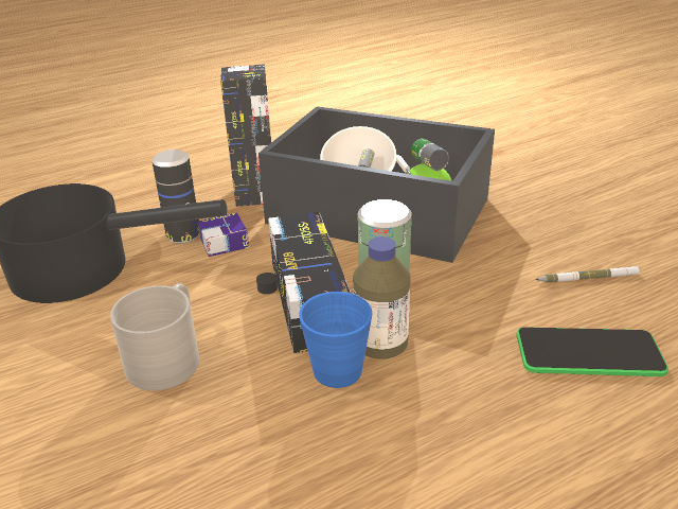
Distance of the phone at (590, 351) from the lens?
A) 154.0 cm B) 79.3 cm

B) 79.3 cm

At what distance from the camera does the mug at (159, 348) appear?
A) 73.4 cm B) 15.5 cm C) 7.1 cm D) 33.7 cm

A) 73.4 cm

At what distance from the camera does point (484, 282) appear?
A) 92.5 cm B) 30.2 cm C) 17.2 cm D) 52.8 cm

A) 92.5 cm

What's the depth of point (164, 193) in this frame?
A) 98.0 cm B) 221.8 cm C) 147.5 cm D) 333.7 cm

A) 98.0 cm

